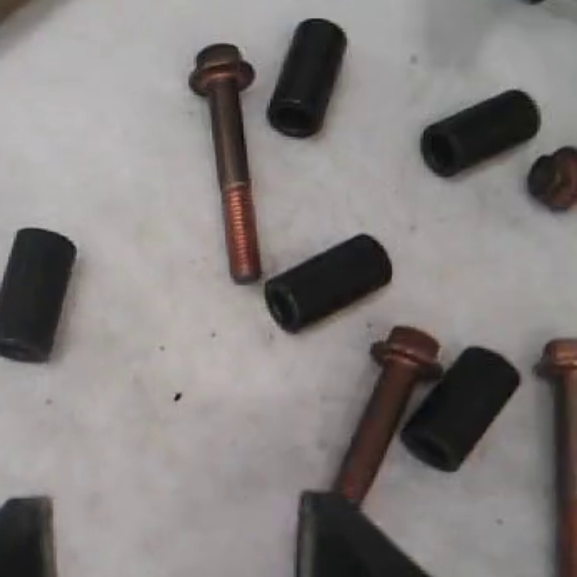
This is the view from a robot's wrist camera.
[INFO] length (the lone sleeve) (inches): 1.4
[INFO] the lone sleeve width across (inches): 0.7
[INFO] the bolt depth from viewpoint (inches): 8.7
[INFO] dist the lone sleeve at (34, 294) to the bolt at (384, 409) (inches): 3.8
